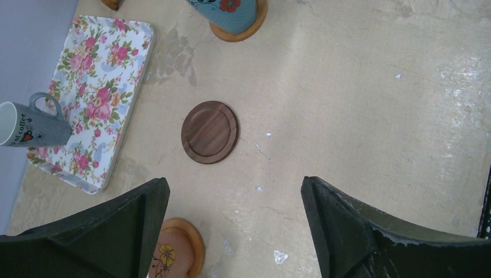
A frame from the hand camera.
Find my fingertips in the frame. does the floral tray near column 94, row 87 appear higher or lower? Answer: higher
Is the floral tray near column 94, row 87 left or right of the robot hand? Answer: left
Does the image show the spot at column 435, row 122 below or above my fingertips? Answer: above
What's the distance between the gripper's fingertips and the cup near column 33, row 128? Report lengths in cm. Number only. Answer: 40.9
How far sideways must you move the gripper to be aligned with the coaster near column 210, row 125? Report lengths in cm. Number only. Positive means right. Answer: -4.7
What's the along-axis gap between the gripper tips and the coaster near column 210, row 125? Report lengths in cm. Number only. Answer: 17.2
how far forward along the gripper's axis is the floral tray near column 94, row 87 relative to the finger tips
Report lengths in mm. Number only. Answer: 293
